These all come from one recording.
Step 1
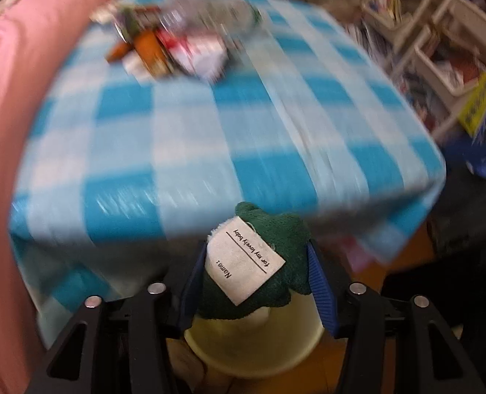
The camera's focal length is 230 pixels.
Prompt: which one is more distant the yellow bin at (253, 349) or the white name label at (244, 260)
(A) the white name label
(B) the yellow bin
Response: B

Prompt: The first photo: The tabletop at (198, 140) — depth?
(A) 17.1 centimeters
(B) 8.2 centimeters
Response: A

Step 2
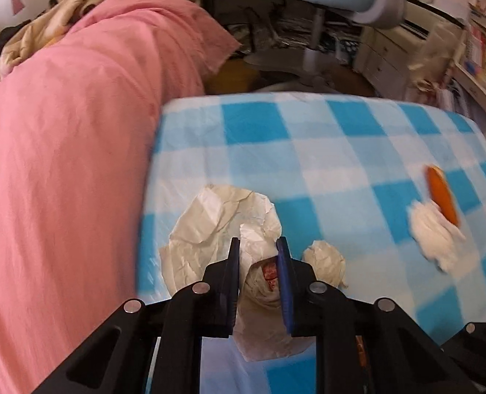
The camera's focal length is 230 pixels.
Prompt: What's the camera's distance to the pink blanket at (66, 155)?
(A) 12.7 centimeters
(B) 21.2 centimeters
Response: A

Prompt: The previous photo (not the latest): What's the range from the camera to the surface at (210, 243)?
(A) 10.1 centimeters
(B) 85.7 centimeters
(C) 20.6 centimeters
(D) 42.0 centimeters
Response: A

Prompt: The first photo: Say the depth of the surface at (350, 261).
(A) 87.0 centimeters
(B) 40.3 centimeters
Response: B

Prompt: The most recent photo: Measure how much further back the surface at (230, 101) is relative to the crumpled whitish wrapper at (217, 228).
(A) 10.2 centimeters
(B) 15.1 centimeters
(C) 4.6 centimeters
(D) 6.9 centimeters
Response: A

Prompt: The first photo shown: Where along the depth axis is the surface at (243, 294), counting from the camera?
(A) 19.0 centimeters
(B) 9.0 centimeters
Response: B

